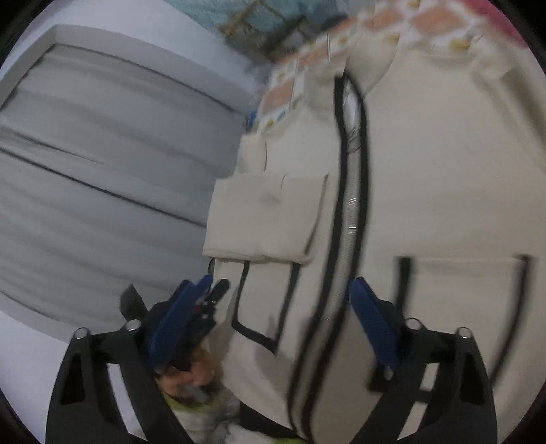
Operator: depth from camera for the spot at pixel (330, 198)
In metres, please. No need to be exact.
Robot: About 0.21 metres
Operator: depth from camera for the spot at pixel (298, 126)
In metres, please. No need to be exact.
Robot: About 0.29 metres
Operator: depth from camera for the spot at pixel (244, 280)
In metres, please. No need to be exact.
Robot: About 0.29 metres
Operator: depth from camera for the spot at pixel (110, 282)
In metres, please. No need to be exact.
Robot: About 1.10 metres
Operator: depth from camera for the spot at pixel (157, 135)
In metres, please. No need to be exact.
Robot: About 1.28 metres
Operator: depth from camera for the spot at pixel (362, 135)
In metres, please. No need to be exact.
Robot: About 0.19 metres
